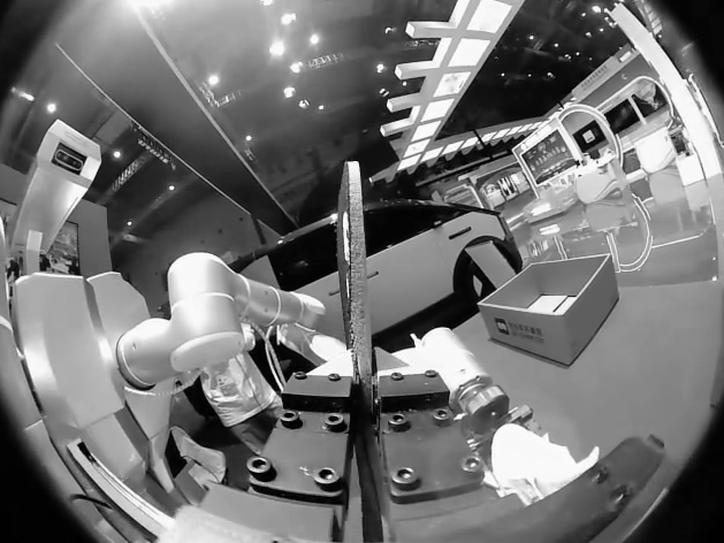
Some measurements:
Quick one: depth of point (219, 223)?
186.4 in
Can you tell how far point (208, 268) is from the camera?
14.1 in
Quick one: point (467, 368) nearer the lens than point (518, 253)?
yep
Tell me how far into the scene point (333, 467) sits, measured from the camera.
2.0 in
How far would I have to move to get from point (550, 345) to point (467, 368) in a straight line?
9.4 in
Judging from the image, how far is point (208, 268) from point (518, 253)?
136.8 in
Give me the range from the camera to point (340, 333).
100.9 in
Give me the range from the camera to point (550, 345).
16.6 in
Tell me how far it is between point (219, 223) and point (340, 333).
159.5 in
